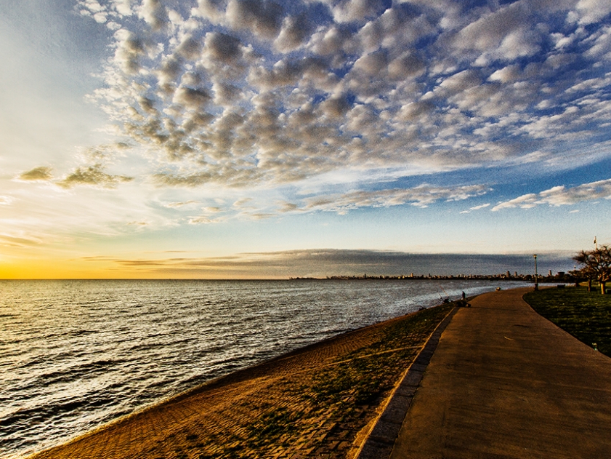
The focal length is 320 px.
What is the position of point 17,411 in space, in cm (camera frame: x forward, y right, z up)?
(1379, -1179, -751)

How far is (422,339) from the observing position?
48.3 feet

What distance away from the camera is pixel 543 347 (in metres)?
11.1

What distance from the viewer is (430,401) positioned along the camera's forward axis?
658 cm

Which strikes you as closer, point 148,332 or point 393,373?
point 393,373

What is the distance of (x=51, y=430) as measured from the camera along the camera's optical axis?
12.3m

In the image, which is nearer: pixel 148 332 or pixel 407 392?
pixel 407 392

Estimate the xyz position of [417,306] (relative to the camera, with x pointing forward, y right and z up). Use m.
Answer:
(48.97, 17.37, -12.06)

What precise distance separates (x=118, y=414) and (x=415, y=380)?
12.1 metres

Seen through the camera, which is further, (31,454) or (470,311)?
(470,311)

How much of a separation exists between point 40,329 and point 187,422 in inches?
1313

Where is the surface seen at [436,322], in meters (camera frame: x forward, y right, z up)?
(19.56, 8.17, -5.81)

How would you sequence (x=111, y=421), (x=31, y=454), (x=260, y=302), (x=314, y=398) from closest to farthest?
(x=314, y=398)
(x=31, y=454)
(x=111, y=421)
(x=260, y=302)

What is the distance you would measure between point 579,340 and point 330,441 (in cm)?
1215

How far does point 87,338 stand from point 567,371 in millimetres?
33098

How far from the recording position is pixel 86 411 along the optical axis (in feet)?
44.9

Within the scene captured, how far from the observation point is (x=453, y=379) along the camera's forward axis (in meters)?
7.92

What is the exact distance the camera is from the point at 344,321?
1380 inches

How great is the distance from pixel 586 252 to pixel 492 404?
5789cm

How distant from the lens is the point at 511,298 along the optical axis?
1376 inches

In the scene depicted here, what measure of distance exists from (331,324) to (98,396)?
21.6 meters

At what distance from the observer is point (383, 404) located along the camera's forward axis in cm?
701

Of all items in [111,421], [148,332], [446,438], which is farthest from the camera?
[148,332]
